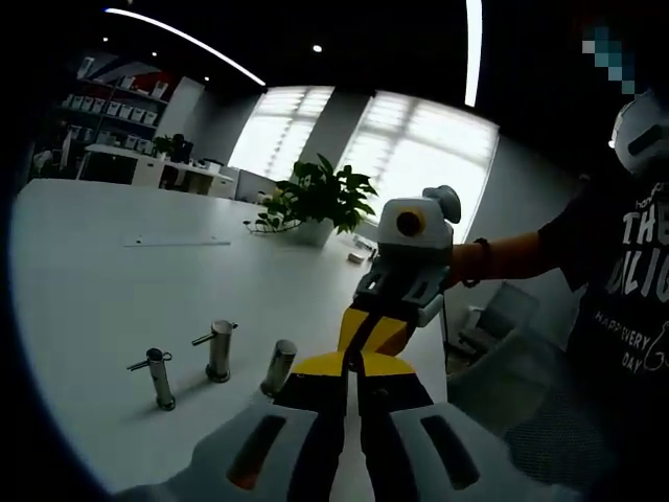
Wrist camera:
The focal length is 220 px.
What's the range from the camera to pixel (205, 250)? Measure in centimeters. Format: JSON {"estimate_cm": 41.0}
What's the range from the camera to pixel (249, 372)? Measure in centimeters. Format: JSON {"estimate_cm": 19.3}
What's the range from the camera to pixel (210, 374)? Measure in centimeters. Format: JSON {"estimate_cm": 15.9}
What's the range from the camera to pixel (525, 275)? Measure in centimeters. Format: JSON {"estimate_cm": 30.2}
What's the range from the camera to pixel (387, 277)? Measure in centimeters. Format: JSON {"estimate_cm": 20.5}
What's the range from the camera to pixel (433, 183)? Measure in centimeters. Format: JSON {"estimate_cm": 235.3}
